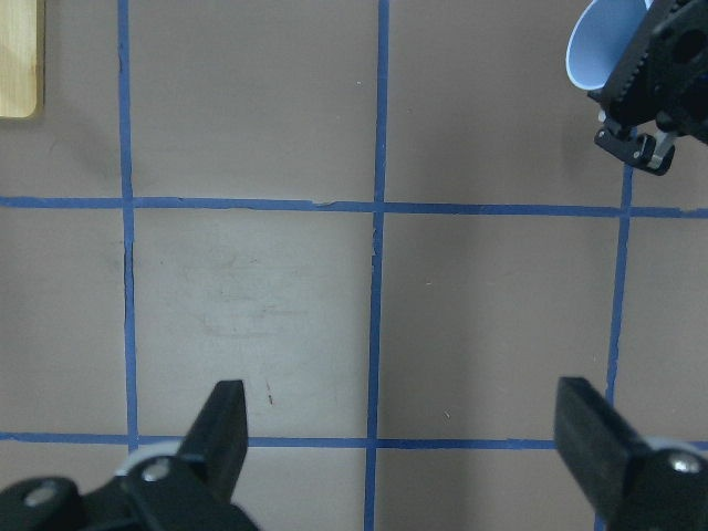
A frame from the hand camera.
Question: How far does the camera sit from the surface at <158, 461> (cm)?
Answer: 9.6 cm.

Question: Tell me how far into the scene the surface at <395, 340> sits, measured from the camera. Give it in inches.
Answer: Close to 19.9 in.

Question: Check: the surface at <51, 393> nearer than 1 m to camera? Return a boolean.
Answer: True

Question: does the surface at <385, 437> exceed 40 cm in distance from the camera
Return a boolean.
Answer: True

